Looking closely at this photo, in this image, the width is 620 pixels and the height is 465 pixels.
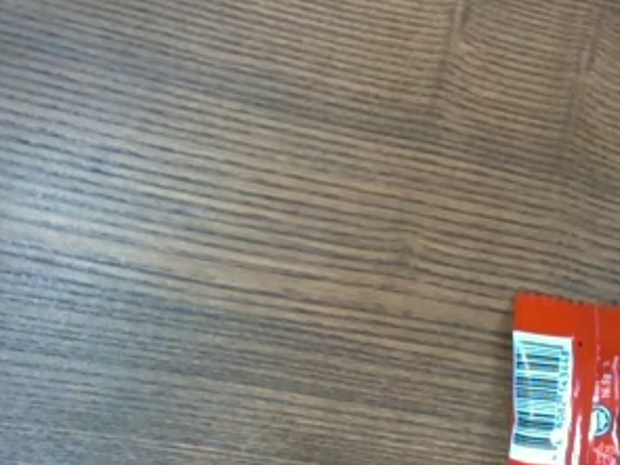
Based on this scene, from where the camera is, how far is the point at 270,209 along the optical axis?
0.174 metres

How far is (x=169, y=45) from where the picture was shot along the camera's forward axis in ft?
0.584

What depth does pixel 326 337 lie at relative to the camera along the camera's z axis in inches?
6.76

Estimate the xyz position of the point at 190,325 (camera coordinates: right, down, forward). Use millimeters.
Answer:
(-28, 23, 173)

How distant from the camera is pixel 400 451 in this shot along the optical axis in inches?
6.65

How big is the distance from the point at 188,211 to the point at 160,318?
27 millimetres

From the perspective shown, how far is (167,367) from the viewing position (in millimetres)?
172

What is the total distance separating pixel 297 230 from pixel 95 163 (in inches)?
1.96

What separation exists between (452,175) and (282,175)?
4.3cm

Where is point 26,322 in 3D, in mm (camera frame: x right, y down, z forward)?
(-65, 22, 173)

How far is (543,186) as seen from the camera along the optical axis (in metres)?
0.173

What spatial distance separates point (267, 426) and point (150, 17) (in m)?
0.103

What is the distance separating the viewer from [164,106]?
0.580ft

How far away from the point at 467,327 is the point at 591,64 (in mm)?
78

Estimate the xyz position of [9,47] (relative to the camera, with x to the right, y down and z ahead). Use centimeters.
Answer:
(-6.9, -4.3, 17.8)

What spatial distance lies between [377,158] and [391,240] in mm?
21

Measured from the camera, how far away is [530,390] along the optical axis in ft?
0.540

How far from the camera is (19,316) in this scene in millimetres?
174
